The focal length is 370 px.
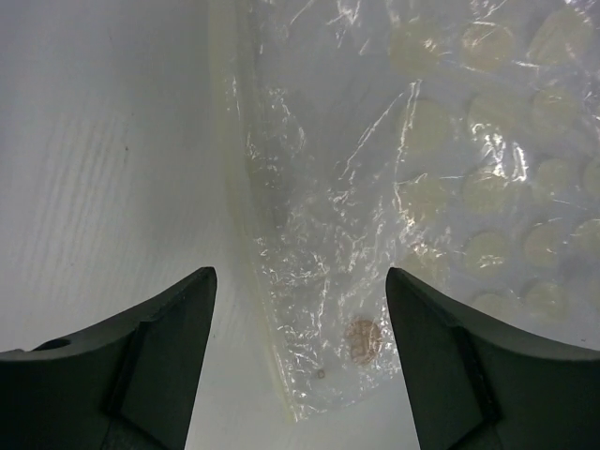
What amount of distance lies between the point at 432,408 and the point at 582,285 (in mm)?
226

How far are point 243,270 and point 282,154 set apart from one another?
0.07 m

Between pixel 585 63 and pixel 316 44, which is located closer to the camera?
pixel 316 44

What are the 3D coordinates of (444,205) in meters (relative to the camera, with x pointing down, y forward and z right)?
(-0.014, 0.217, 0.083)

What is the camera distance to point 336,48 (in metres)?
0.18

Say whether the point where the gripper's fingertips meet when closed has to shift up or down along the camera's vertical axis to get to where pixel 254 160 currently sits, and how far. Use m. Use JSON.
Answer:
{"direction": "up", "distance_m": 0.054}

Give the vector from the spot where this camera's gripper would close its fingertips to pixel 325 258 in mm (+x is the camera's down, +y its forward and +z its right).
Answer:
(-3, 60, 14)

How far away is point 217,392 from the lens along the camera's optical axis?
217mm

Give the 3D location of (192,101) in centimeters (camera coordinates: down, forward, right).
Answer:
(-6.1, 17.5, -5.3)

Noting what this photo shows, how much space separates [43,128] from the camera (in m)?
0.17

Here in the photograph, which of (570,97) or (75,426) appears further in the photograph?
(570,97)

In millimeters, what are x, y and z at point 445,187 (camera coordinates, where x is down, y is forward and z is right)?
(-24, 214, 83)

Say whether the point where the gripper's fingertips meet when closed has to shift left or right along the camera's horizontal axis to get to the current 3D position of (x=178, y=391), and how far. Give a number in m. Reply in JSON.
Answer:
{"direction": "left", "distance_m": 0.035}

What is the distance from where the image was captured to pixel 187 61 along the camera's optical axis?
0.558 ft

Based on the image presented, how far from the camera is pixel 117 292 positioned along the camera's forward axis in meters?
0.19

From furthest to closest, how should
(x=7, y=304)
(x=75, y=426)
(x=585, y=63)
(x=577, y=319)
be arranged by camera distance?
(x=577, y=319) → (x=585, y=63) → (x=7, y=304) → (x=75, y=426)

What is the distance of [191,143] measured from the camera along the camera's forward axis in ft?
0.59

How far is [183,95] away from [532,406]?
17.5 cm

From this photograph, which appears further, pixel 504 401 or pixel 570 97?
pixel 570 97

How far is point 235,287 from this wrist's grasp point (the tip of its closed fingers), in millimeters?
66

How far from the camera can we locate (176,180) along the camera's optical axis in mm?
182

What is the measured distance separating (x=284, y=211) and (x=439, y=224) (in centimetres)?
9.4

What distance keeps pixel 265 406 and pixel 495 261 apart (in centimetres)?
17.2

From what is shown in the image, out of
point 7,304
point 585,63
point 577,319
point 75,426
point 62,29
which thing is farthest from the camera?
point 577,319

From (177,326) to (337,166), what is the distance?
0.404ft

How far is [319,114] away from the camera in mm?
189

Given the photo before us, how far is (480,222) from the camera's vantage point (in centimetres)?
22.5
